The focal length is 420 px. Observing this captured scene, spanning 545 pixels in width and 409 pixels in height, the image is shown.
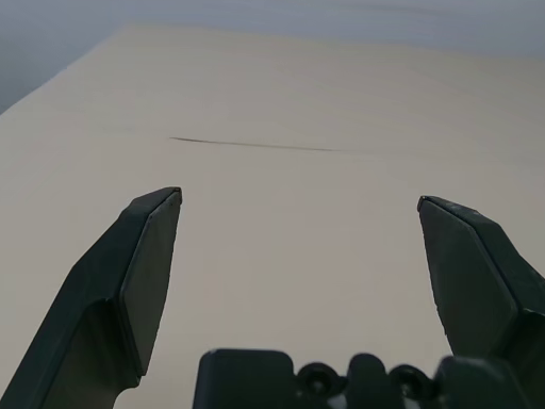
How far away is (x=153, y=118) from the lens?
0.47 m

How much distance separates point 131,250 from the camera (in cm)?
8.9

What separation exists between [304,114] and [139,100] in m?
0.20

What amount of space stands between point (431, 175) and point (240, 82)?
309 mm

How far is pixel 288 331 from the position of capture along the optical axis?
9.00 inches

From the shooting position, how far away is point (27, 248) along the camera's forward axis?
0.883 feet

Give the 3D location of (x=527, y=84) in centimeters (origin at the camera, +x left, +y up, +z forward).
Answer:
(-40.6, 19.1, 65.7)

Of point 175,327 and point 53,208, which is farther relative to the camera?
point 53,208

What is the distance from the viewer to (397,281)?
0.27 m

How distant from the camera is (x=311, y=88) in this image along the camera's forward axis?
579mm

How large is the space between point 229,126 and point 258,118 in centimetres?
4.0

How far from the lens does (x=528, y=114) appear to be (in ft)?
1.78

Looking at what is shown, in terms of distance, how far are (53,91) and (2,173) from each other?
216 mm

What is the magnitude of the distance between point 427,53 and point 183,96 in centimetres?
51.5

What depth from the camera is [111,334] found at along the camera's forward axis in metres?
0.08

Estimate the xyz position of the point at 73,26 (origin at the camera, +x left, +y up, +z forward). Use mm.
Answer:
(423, 380, 874)

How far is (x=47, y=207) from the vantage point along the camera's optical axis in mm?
309

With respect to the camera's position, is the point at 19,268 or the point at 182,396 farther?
the point at 19,268

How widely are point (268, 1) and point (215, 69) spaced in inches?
10.59

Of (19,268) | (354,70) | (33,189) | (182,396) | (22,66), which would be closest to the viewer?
(182,396)

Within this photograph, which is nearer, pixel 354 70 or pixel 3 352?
pixel 3 352

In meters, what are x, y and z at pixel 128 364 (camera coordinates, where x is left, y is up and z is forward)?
(0.030, -0.033, 0.088)

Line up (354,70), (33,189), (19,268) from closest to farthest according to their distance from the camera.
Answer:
(19,268), (33,189), (354,70)
